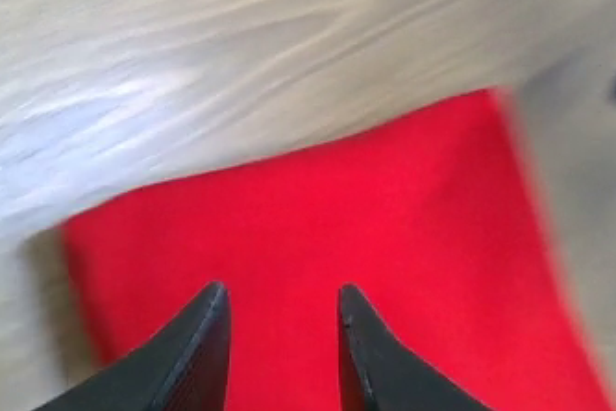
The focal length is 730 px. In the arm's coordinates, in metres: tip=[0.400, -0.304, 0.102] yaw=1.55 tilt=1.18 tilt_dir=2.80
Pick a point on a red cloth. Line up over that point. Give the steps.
Red cloth: pixel (413, 210)
Where the gripper would land: (131, 314)
Gap right in the image ≈ 0.116 m
Gap up in the image ≈ 0.044 m
Image right, in the arm's axes = (cos(yaw), sin(yaw)) = (cos(1.55), sin(1.55)) = (0.021, 1.000)
Image up, in the arm's axes = (-sin(yaw), cos(yaw)) = (-1.000, 0.021)
Move = gap right × image right + gap up × image up = 0.116 × (0.021, 1.000) + 0.044 × (-1.000, 0.021) = (-0.042, 0.117) m
Goal = tip + move = (0.400, -0.304) + (-0.042, 0.117) = (0.358, -0.187) m
Distance to move = √((-0.042)² + 0.117²) = 0.124 m
Lined up to begin with (within 0.02 m)? 0.124 ≥ 0.02, so no
